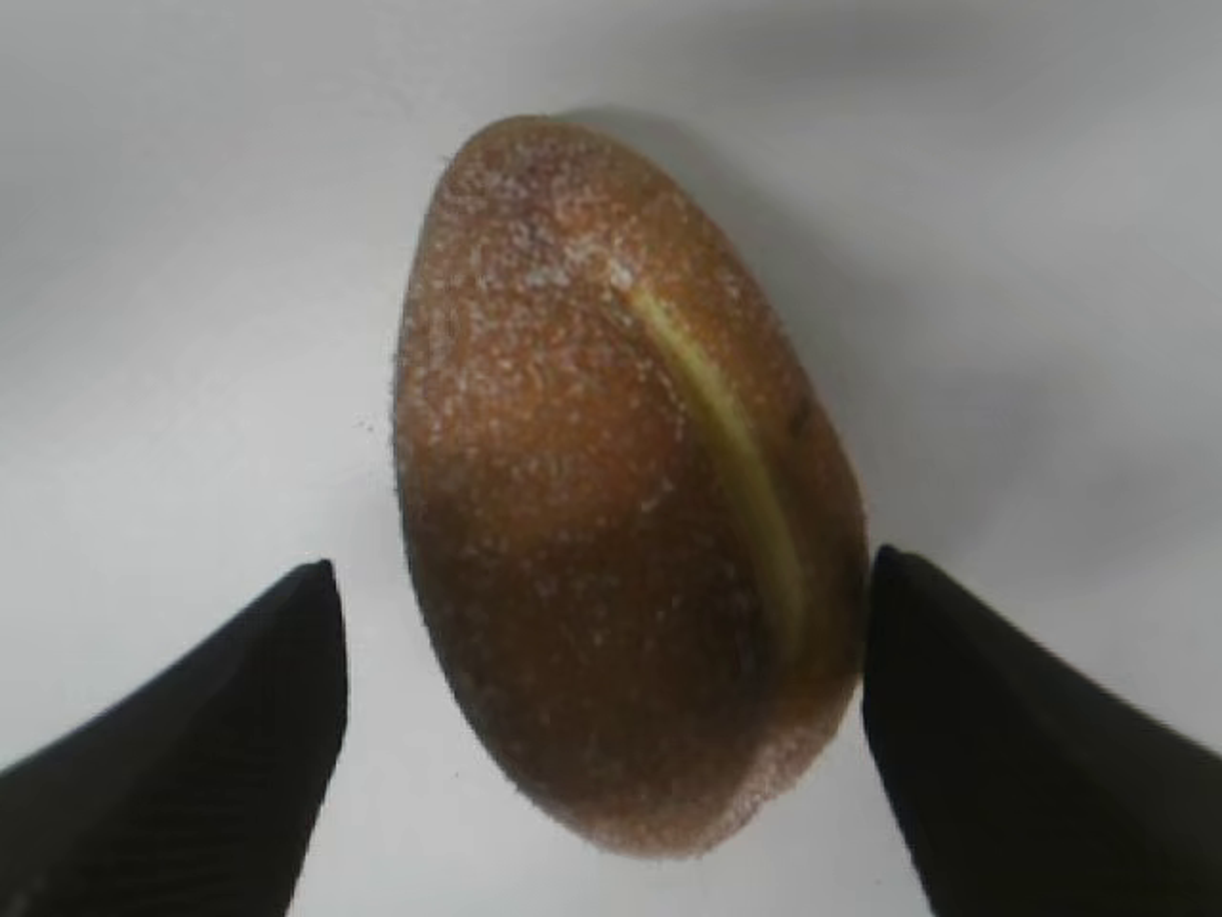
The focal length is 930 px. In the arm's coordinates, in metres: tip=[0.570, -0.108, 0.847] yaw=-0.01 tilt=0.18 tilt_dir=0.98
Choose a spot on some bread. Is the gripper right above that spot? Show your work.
Bread: pixel (611, 516)
Spot straight below the gripper: (606, 620)
Gap right in the picture: about 0.000 m
Gap up in the picture: about 0.015 m
Picture right, in the arm's axes = (cos(yaw), sin(yaw)) = (cos(-0.01), sin(-0.01)) = (1.000, -0.010)
Picture up, in the arm's axes = (-sin(yaw), cos(yaw)) = (0.010, 1.000)
Move = gap right * picture right + gap up * picture up = 0.000 * (1.000, -0.010) + 0.015 * (0.010, 1.000) = (0.000, 0.015) m
Goal = tip + move = (0.570, -0.108) + (0.000, 0.015) = (0.570, -0.093) m
Distance to move = sqrt(0.000^2 + 0.015^2) = 0.015 m
Lined up (within 0.02 m)? 0.015 < 0.02, so yes
